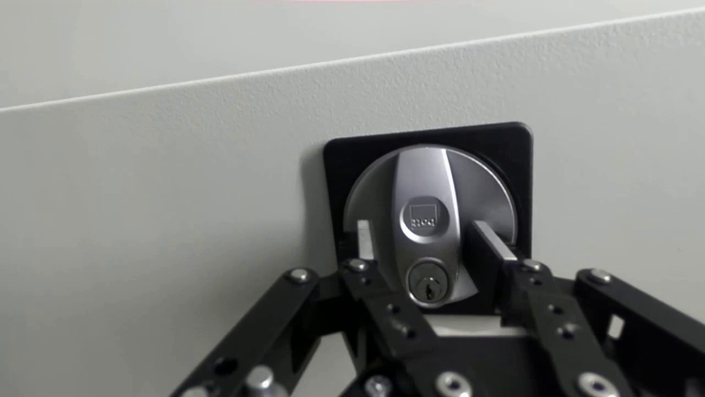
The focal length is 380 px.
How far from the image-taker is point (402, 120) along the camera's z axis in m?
0.185

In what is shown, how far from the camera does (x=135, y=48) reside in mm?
241

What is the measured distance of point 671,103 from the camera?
0.175 meters

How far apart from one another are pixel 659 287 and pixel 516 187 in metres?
0.100

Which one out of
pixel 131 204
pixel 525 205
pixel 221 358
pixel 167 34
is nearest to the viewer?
pixel 221 358

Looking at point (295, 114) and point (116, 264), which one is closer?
point (295, 114)

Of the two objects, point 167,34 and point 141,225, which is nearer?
point 141,225

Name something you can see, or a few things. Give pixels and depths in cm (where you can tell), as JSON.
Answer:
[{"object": "keyhole", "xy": [430, 289], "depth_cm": 17.3}, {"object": "square black plate", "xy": [352, 151], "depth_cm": 18.6}, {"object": "silver turn-knob", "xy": [424, 177]}, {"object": "pale grey cabinet door", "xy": [192, 182], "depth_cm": 20.0}]

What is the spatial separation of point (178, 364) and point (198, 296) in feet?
0.164

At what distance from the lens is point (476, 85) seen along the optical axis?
0.178 metres

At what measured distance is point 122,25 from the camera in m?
0.239

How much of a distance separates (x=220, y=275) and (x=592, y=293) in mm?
177

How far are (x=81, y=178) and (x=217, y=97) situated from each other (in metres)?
0.091

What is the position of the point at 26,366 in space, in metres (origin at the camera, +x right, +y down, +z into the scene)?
(-0.208, 0.109, 0.245)

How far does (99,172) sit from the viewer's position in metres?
0.204

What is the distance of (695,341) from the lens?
92mm

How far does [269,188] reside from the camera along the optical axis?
0.649ft

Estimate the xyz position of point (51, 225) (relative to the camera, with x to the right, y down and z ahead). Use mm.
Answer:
(-169, 16, 215)
